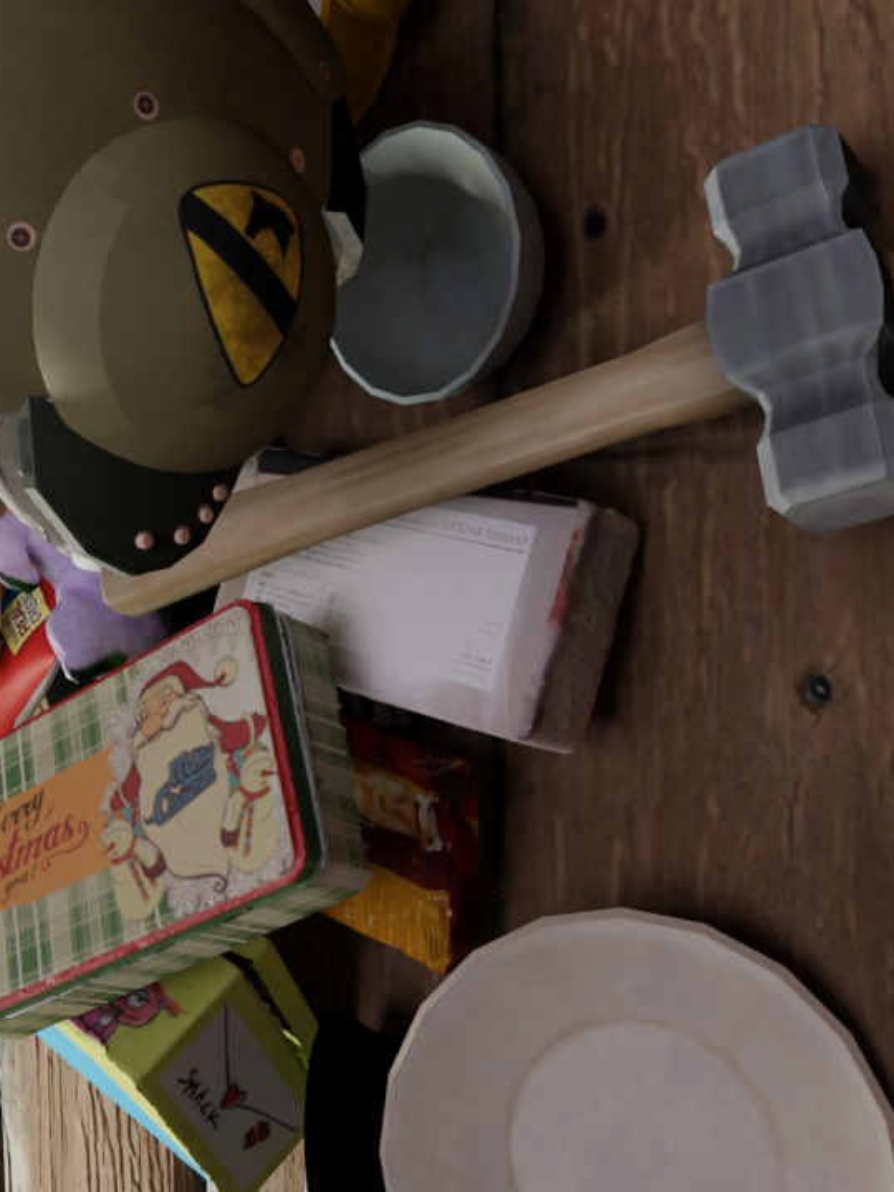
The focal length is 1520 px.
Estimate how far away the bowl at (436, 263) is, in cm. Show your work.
Edges: (436, 122), (436, 401)
Actual size ≈ 10.9 cm
Size in pixels = 401 - 122 = 279 px
Depth = focal length * actual size / size in pixels = 1520 * 10.9 / 279 = 59.4 cm
